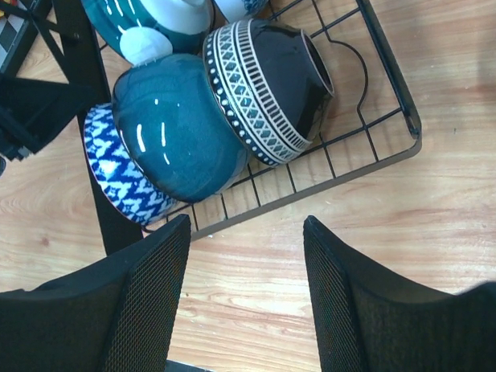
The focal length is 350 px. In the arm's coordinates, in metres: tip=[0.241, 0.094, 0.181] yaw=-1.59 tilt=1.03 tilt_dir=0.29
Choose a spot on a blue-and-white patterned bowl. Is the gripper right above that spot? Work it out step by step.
Blue-and-white patterned bowl: at (143, 203)
Spot straight below the gripper: (340, 216)
Error right in the image ~ -0.129 m
Error up in the image ~ 0.010 m
Image right, in the arm's axes = (cos(yaw), sin(yaw)) = (cos(-1.59), sin(-1.59)) = (-0.019, -1.000)
Image up, in the arm's axes = (-sin(yaw), cos(yaw)) = (1.000, -0.019)
Move = error right * image right + error up * image up = -0.129 * (-0.019, -1.000) + 0.010 * (1.000, -0.019) = (0.012, 0.129) m
Target = tip + move = (0.241, 0.094) + (0.012, 0.129) = (0.253, 0.223) m
Length of the move = sqrt(0.012**2 + 0.129**2) = 0.130 m
Lined up (within 0.02 m)? 0.130 >= 0.02, so no
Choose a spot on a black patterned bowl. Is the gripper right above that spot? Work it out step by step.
Black patterned bowl: at (266, 68)
Spot straight below the gripper: (340, 216)
Error right in the image ~ -0.022 m
Error up in the image ~ 0.097 m
Image right, in the arm's axes = (cos(yaw), sin(yaw)) = (cos(-1.59), sin(-1.59)) = (-0.019, -1.000)
Image up, in the arm's axes = (-sin(yaw), cos(yaw)) = (1.000, -0.019)
Move = error right * image right + error up * image up = -0.022 * (-0.019, -1.000) + 0.097 * (1.000, -0.019) = (0.097, 0.020) m
Target = tip + move = (0.241, 0.094) + (0.097, 0.020) = (0.338, 0.114) m
Length of the move = sqrt(0.097**2 + 0.020**2) = 0.099 m
Lined up (within 0.02 m)? 0.099 >= 0.02, so no
